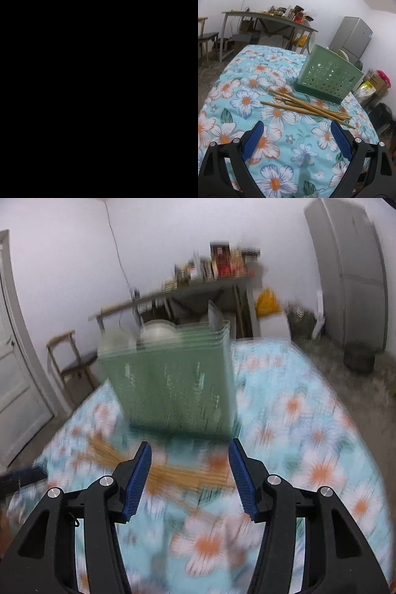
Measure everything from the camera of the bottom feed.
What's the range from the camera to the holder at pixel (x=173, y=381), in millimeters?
About 212 mm from the camera.

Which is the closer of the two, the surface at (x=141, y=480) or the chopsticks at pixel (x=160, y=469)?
Closer: the surface at (x=141, y=480)

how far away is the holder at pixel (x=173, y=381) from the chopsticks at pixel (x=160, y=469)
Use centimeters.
Around 11.0 cm, point to point.

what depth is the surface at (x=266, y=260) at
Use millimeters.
It's about 1612 mm away.

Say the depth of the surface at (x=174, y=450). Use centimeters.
24.5 cm.

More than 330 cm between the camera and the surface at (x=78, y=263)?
no

